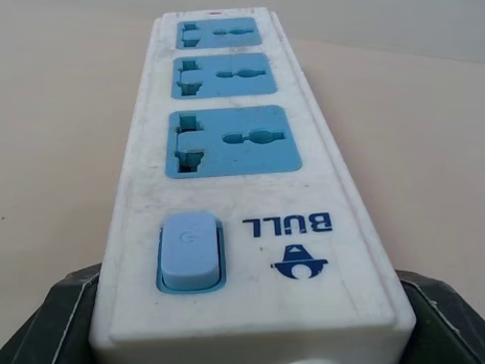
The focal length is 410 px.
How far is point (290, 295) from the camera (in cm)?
7.2
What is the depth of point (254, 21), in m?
0.171
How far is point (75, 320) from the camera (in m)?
0.069
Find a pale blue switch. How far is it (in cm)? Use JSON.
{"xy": [189, 247], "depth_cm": 7.6}
